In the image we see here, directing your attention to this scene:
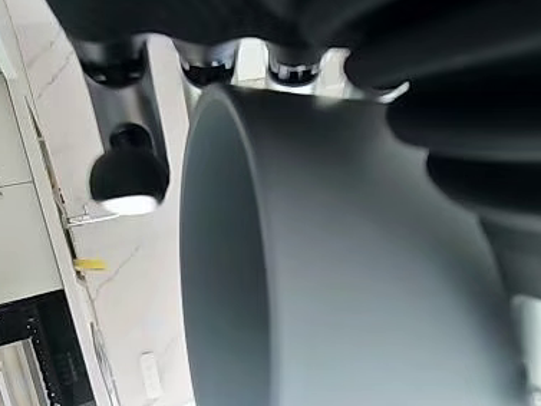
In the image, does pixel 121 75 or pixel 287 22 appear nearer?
pixel 287 22

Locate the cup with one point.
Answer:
[352,333]

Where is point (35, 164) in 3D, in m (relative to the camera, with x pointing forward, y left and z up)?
(1.656, 0.824, 0.128)

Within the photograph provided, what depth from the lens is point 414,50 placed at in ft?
0.20

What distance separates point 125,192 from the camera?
0.388ft

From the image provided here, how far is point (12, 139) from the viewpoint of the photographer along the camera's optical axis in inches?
66.24

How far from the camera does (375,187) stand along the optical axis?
85 mm

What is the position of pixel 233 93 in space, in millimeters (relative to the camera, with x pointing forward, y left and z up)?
(101, 8, 23)

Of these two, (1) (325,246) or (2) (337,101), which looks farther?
(2) (337,101)

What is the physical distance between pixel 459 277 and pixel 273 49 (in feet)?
0.21

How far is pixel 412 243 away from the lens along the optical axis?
82mm

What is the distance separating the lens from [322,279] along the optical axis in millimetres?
77

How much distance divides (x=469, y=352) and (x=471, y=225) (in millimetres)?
24

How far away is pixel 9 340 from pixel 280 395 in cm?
175.3

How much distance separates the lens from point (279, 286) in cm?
7.6

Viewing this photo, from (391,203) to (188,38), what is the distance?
0.152 feet

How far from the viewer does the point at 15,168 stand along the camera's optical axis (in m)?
1.66
